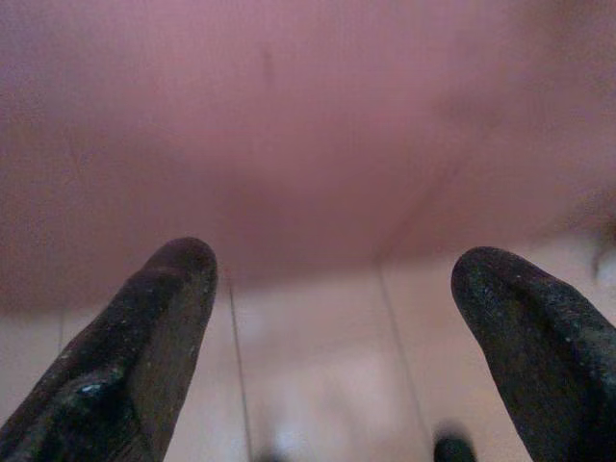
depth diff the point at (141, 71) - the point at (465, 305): 13.2 centimetres
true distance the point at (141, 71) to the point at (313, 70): 10.4 centimetres
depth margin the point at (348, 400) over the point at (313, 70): 40.9 centimetres
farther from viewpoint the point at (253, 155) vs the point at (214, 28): The point at (253, 155)
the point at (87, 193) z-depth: 32.2 centimetres
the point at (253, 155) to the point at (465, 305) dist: 25.3 centimetres
